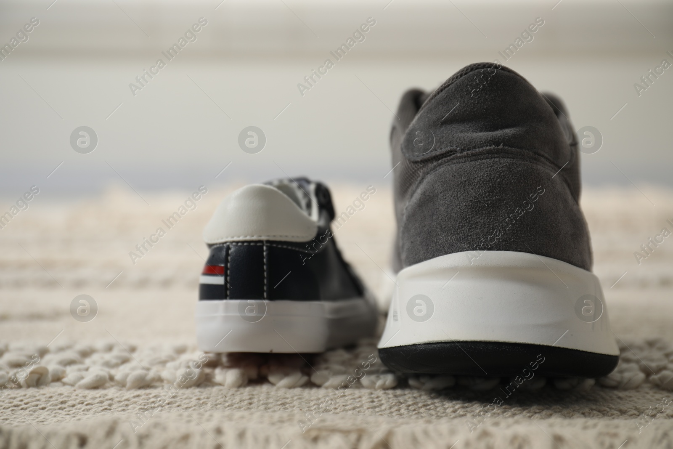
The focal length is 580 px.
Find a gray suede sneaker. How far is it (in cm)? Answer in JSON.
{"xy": [492, 235], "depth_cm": 19.6}
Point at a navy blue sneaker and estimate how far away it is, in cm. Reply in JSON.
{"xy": [279, 275], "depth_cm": 22.1}
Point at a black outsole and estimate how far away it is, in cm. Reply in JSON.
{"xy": [495, 359], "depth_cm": 18.4}
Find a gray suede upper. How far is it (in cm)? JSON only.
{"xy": [487, 169], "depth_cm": 20.1}
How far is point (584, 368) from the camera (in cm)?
18.7
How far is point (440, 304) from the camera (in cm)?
19.4
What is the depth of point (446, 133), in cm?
21.2
